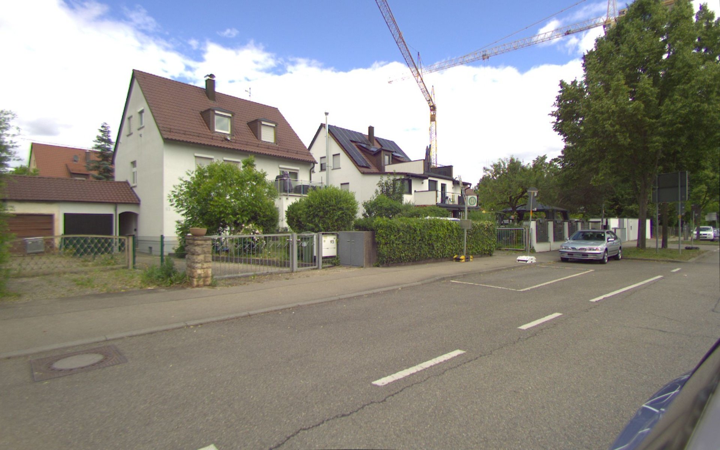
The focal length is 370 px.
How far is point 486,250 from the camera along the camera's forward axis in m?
16.4

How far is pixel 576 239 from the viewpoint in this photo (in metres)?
16.3

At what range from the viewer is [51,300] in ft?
20.9

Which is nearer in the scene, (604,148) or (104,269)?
(104,269)

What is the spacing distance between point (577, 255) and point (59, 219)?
26.2 m

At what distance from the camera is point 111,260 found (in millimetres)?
13508

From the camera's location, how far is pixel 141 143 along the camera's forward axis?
23215 mm

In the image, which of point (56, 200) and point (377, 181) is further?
point (377, 181)

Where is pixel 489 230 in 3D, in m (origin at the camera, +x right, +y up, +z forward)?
(5.89, -0.41, 16.38)

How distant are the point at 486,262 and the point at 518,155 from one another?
12.0 m

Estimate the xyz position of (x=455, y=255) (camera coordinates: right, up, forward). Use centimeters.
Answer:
(391, -131, 1454)

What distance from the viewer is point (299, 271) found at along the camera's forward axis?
11100 mm

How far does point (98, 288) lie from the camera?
24.7 ft

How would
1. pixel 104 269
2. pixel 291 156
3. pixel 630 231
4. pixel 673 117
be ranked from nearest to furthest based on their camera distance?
pixel 104 269 < pixel 673 117 < pixel 291 156 < pixel 630 231

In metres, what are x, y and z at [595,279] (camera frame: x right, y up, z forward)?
(6.57, -1.56, 10.19)

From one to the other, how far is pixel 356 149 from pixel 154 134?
1769 cm

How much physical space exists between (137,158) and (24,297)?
1946 centimetres

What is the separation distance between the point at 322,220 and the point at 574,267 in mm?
9234

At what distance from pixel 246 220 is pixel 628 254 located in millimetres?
18180

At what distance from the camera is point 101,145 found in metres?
34.4

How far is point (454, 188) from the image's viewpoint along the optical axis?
35.3 m

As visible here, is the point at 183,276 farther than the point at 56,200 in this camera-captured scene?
No

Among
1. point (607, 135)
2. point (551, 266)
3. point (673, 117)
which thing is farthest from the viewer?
point (607, 135)
